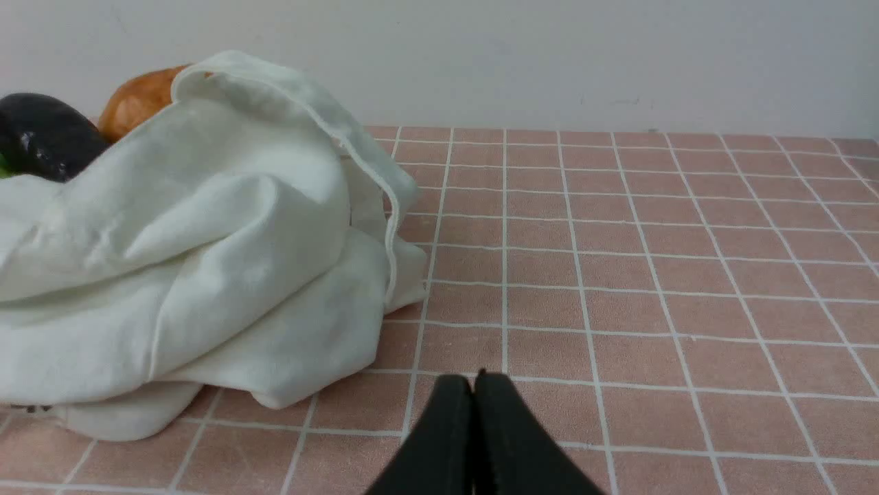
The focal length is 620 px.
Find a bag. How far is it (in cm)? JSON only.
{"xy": [193, 248], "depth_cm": 26.1}
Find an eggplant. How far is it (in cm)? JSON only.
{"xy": [41, 134], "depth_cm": 31.6}
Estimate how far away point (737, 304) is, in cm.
39.2
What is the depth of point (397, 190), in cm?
28.1
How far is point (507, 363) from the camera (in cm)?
35.1
